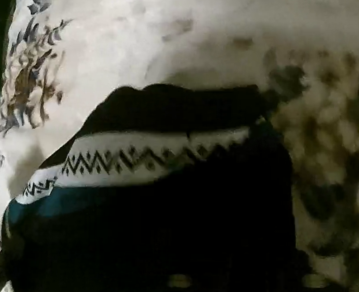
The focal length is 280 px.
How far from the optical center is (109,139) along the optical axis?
0.12 m

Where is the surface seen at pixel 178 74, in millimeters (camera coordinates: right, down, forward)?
(-2, -41, 157)

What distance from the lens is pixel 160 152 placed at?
0.12m

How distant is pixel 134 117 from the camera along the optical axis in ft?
0.40

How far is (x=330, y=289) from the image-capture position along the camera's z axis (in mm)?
65

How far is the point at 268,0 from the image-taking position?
116mm

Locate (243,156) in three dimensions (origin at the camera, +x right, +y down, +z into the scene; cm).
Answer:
(2.7, 0.4, 11.4)

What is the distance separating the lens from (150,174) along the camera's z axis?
0.12 meters

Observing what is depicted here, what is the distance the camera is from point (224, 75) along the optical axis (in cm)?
14.0

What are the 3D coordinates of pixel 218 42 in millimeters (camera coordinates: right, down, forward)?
(19, -55, 140)

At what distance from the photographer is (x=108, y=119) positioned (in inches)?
4.85

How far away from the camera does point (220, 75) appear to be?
0.463ft
